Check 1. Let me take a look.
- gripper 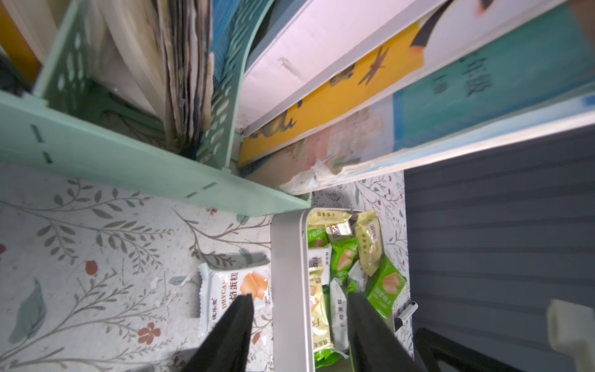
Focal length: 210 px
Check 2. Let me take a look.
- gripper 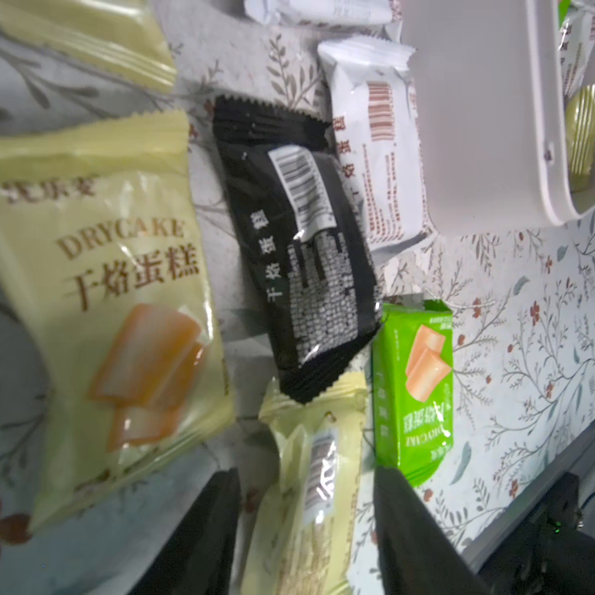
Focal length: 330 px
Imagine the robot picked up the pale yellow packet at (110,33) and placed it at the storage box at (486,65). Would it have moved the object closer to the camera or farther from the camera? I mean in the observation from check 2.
farther
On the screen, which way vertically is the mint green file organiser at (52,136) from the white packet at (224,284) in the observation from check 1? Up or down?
up
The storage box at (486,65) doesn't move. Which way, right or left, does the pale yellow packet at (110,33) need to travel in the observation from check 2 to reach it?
right
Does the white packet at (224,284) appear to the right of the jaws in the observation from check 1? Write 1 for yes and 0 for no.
0
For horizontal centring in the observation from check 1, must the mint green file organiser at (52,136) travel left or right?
right
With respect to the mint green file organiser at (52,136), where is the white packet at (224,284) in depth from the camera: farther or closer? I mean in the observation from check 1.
farther
